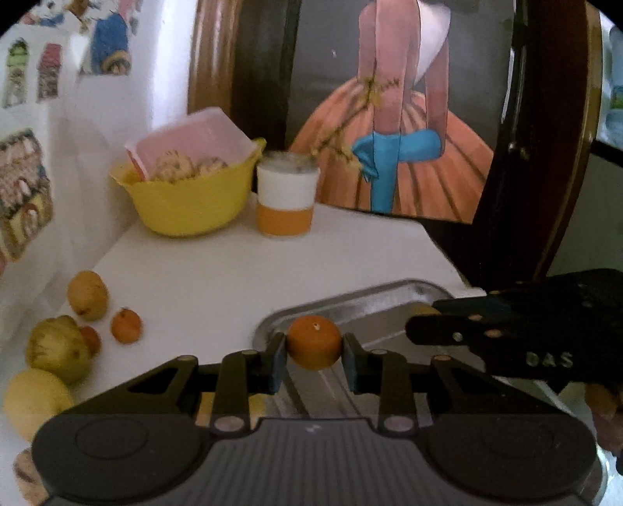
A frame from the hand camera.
Of the small round orange fruit @ column 314, row 347 and the shallow silver metal tray @ column 389, row 304, the more remote from the camera is the shallow silver metal tray.
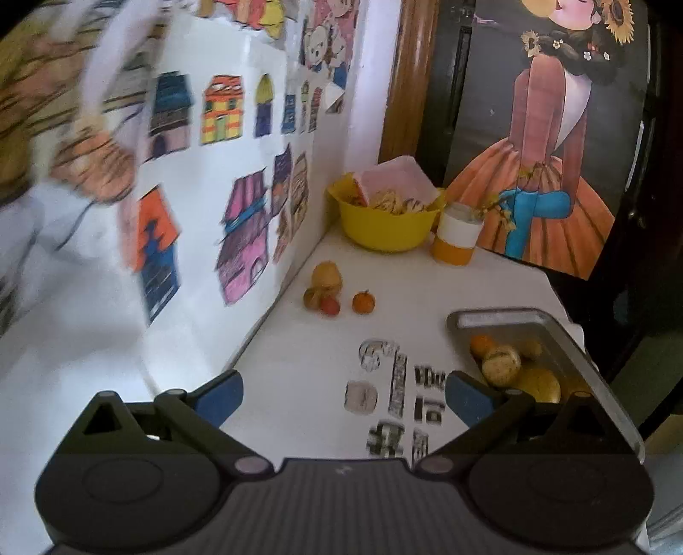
Of the point at column 468, row 404 and the orange gown @ column 542, row 184, the more remote from the camera is the orange gown @ column 542, row 184.
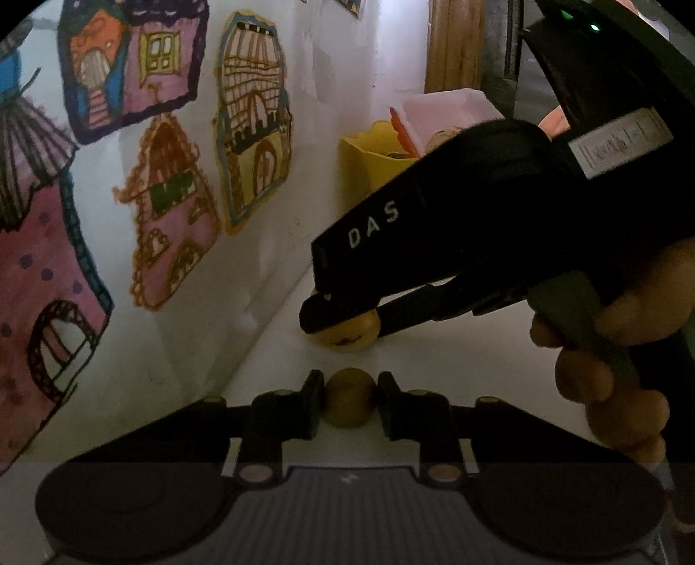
Of the point at column 228, row 222 and the white table @ column 456, row 370, the more remote from the camera is the white table @ column 456, row 370.
